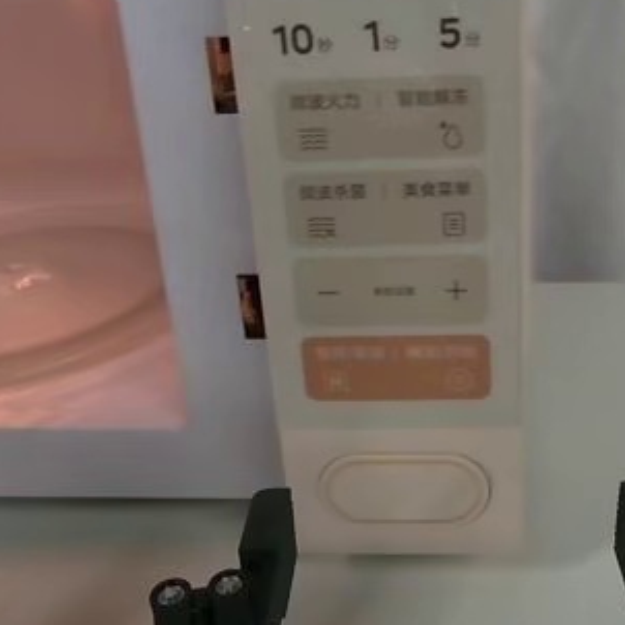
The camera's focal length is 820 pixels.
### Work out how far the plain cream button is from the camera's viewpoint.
27.3 cm

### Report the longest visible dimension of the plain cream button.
5.6 cm

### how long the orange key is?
5.9 cm

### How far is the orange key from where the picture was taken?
25.6 cm

